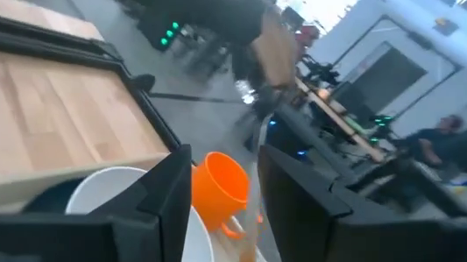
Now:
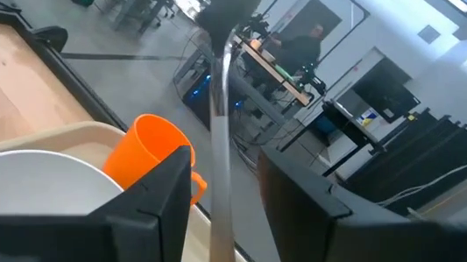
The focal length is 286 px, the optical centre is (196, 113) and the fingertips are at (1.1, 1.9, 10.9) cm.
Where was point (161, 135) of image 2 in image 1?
[229, 172]
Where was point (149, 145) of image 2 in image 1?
[219, 180]
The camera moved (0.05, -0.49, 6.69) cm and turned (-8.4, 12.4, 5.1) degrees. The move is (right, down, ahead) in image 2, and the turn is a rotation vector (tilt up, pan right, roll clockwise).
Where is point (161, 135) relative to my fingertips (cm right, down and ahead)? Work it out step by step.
Match in image 1: (229, 172)
Lens distortion: small
With the camera's turn undone = (229, 172) rotated by (8.4, -12.4, -5.1) degrees = (170, 129)
Disparity in x = 170 - 161 = 9 px, too small to triangulate
Depth by eye ≈ 36.9 cm
Right of the camera = (x - centre x) × depth / focal length = (161 - 196) × 36.9 / 286 = -4.5 cm
Down from the camera = (y - centre y) × depth / focal length = (135 - 113) × 36.9 / 286 = 2.8 cm
Offset = (right, down, depth) - fingertips = (-4.5, 2.8, 36.9) - (1.1, 1.9, 10.9) = (-5.6, 0.9, 26.0) cm
Would closing now pinch that exact spot? no
